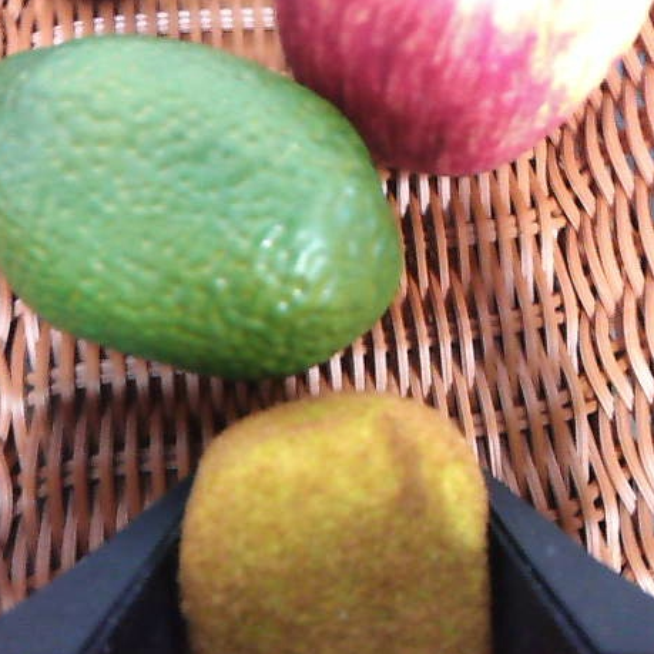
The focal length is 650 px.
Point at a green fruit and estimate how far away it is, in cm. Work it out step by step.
Position in the image: (173, 200)
Edges: (134, 354), (219, 52)
Size in pixels = sqrt((219 - 134)^2 + (354 - 52)^2) = 314 px
True size ≈ 5.4 cm
Depth = focal length * true size / size in pixels = 650 * 5.4 / 314 = 11.2 cm
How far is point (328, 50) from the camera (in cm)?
11.7
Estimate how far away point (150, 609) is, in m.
0.088
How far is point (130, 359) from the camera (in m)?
0.148
